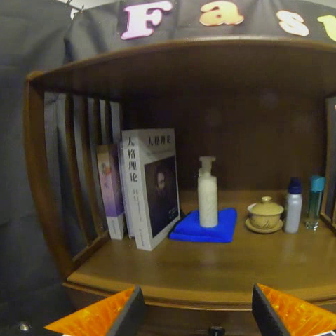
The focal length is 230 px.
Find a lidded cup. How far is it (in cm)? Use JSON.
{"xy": [265, 214], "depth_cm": 46.7}
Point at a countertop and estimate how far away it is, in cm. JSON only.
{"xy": [224, 267], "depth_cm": 37.3}
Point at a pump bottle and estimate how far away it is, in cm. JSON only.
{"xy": [208, 192], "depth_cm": 50.3}
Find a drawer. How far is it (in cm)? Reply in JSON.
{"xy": [188, 327], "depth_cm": 29.5}
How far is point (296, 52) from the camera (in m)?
0.209
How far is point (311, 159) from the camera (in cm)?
53.8
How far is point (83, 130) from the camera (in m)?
0.405
